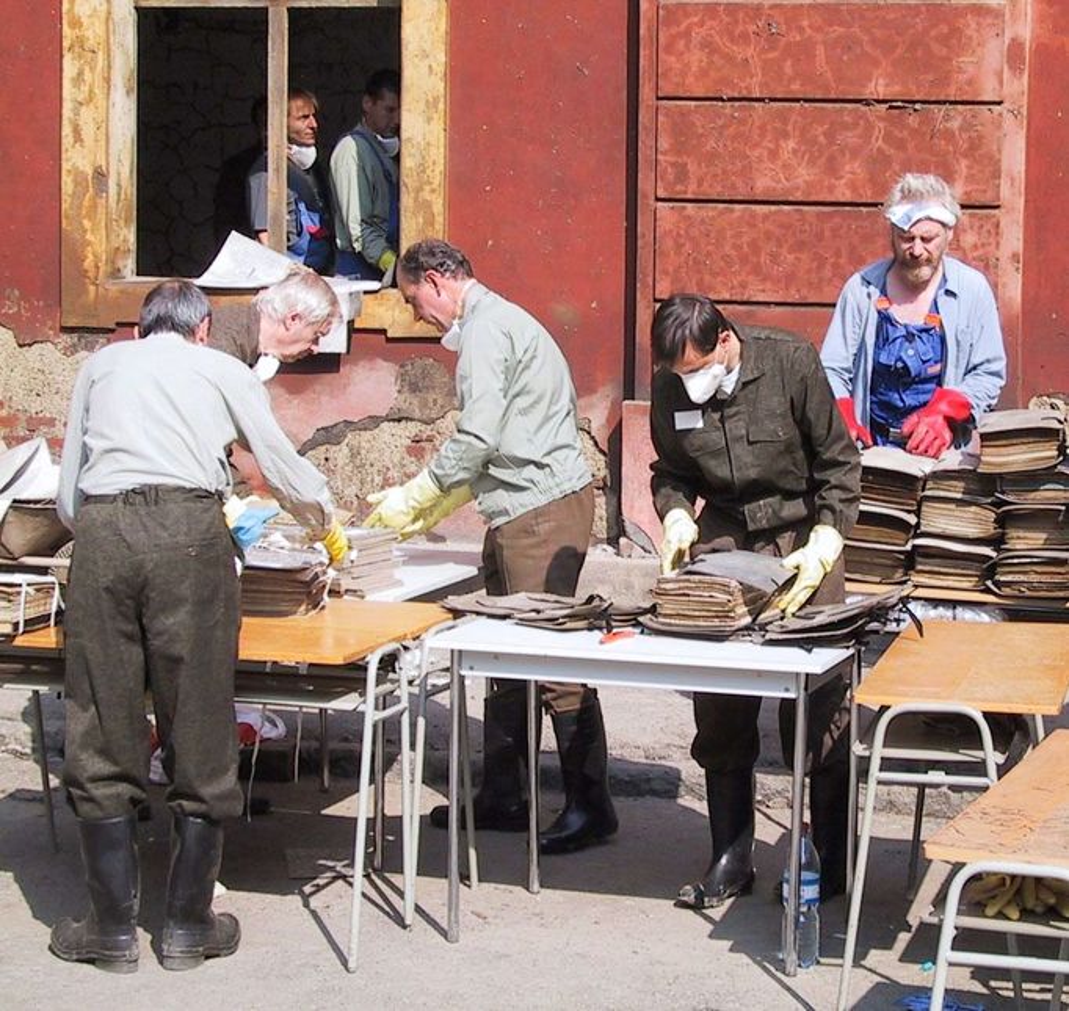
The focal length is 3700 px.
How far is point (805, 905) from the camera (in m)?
9.306
